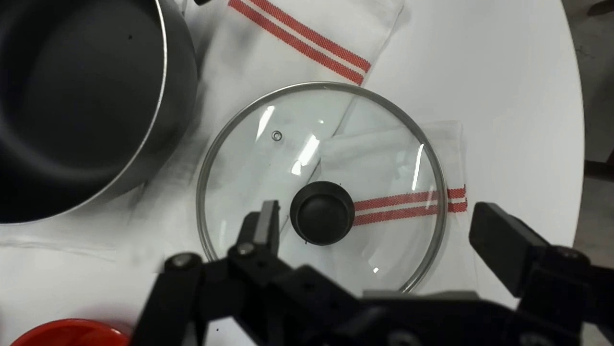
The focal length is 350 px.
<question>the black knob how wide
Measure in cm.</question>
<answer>5.6 cm</answer>
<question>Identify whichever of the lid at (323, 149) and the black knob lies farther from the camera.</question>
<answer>the lid</answer>
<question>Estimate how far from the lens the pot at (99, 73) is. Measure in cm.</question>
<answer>35.5 cm</answer>
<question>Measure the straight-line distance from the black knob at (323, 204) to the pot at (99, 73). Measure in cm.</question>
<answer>26.3 cm</answer>
